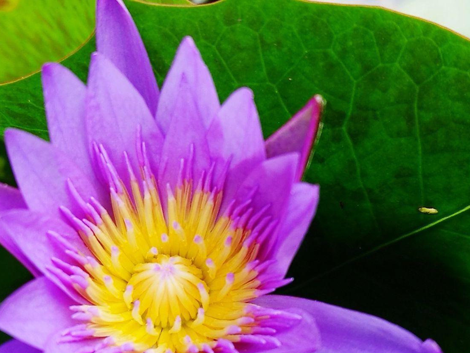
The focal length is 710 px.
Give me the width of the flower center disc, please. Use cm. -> 1.7 cm
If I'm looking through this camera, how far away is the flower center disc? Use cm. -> 14.4 cm
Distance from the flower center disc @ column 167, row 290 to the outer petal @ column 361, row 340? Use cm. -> 4.0 cm
